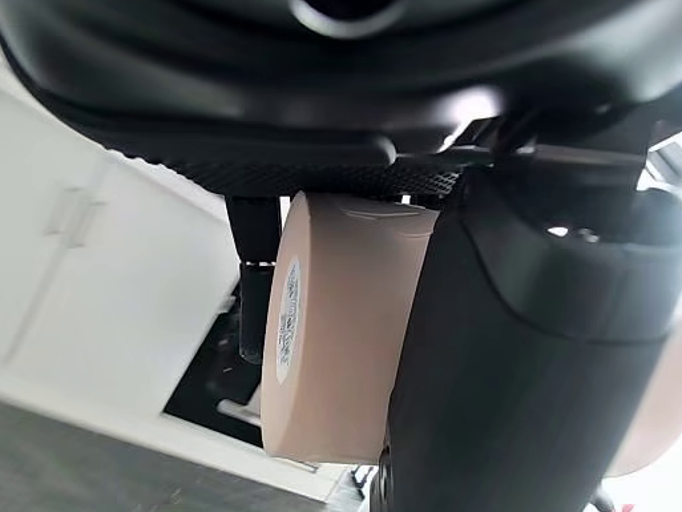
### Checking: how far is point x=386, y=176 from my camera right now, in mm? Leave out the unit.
91

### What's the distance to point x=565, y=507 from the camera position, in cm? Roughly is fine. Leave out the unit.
6

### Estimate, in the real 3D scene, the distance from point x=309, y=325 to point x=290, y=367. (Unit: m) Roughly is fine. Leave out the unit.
0.01

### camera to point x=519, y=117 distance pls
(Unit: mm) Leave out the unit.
55

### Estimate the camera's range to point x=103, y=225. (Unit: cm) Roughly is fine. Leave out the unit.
96

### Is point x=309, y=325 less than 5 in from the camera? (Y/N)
Y

